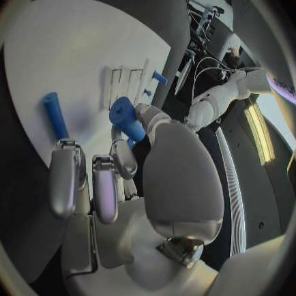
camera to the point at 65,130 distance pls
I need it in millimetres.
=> Close to 74 millimetres.
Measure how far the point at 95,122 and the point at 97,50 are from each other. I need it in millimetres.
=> Close to 87 millimetres.
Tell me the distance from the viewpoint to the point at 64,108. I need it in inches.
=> I'd say 3 inches.
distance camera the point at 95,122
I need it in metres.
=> 0.13 metres, roughly.
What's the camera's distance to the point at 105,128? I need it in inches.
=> Somewhere near 6 inches.
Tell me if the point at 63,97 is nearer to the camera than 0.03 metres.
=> no
